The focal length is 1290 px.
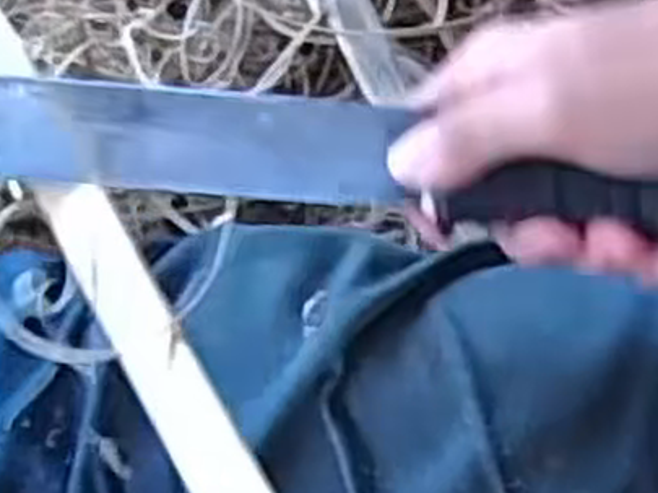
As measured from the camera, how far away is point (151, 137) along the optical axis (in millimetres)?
397

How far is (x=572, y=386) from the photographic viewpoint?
402 millimetres

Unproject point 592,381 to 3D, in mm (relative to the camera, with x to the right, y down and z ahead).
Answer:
(81, 41, 400)

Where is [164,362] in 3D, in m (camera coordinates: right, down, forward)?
(-0.045, 0.032, 0.357)

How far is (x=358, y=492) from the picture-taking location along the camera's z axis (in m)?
0.407

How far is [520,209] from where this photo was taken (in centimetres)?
36.5

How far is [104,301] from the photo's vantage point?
1.244ft

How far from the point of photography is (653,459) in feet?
1.285

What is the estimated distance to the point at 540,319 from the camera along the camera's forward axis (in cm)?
41.7

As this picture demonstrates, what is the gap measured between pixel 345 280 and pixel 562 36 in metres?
0.124

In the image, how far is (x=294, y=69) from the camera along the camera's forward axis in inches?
26.16

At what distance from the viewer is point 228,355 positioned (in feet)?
1.413

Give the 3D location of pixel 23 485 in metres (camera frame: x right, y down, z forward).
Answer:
(-0.103, 0.080, 0.438)

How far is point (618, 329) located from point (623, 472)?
44 millimetres

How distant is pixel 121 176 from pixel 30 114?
0.038 metres
